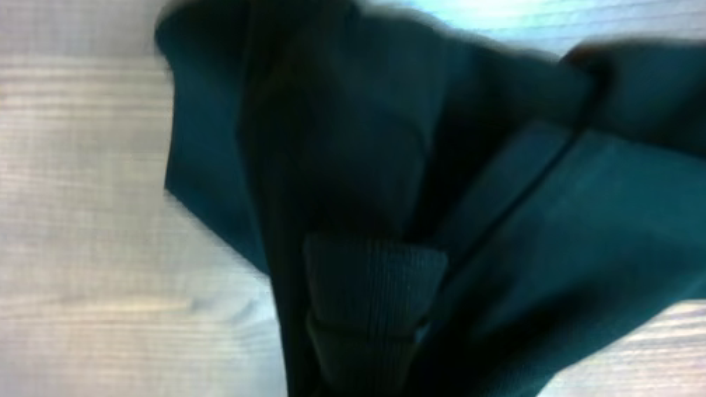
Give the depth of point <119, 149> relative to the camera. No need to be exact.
27 centimeters
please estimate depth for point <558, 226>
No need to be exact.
26 centimeters
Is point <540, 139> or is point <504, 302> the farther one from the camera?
Point <504, 302>
